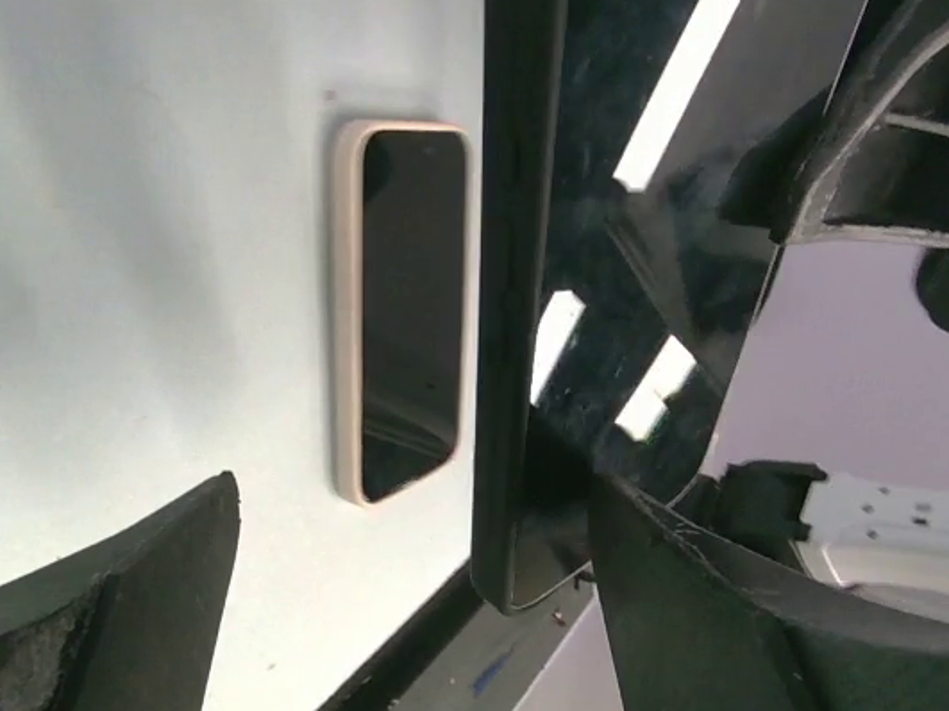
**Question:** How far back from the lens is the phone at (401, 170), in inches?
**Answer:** That's 10.1 in.

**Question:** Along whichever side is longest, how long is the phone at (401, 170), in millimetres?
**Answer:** It's 148 mm long.

